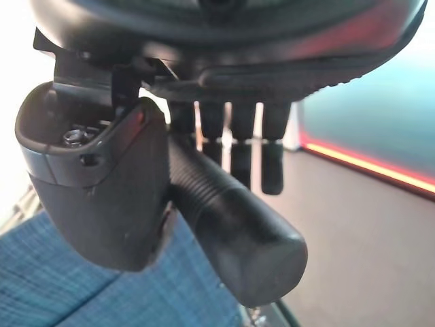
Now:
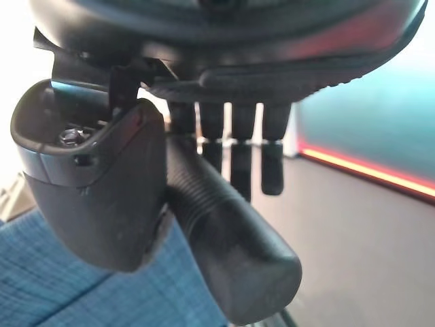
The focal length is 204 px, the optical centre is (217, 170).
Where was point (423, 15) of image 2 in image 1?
on the gripper
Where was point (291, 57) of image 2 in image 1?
on the gripper
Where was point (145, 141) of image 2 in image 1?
on the gripper
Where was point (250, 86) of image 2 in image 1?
on the gripper
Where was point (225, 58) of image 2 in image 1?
on the gripper
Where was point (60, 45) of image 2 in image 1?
on the gripper
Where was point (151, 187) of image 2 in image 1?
on the gripper
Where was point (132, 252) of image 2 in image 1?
on the gripper
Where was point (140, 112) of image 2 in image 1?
on the gripper
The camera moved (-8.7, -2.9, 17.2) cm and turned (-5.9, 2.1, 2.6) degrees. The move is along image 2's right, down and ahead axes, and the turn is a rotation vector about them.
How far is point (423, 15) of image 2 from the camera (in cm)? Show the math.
In image 1: it moves with the camera, so can't triangulate
Depth by eye: about 5.8 cm
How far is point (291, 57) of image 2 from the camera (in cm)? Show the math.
In image 1: it moves with the camera, so can't triangulate
Depth by eye: about 5.8 cm
